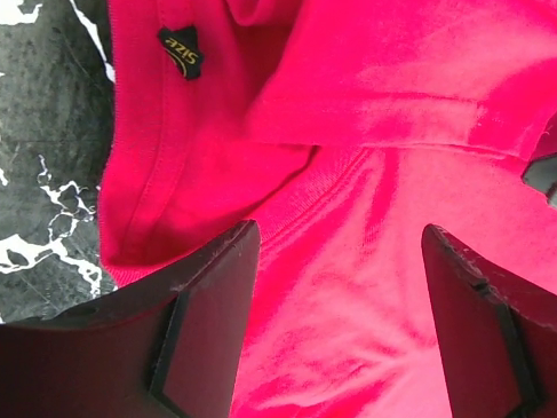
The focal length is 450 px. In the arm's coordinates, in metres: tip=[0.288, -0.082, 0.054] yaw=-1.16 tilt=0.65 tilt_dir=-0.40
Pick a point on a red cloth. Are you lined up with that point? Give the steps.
Red cloth: pixel (398, 46)
Going straight down, the gripper lands at: (290, 185)
Offset right in the image ≈ 0.036 m
Offset up in the image ≈ 0.055 m
Image right, in the arm's axes = (cos(yaw), sin(yaw)) = (cos(-1.16), sin(-1.16)) = (0.399, -0.917)
Image up, in the arm's axes = (-sin(yaw), cos(yaw)) = (0.917, 0.399)
Move = offset right · image right + offset up · image up = 0.036 · (0.399, -0.917) + 0.055 · (0.917, 0.399) = (0.065, -0.011) m
Goal = tip + move = (0.288, -0.082) + (0.065, -0.011) = (0.353, -0.093) m
Distance to move = √(0.065² + (-0.011)²) = 0.066 m
Lined up (within 0.02 m)? 0.066 ≥ 0.02, so no
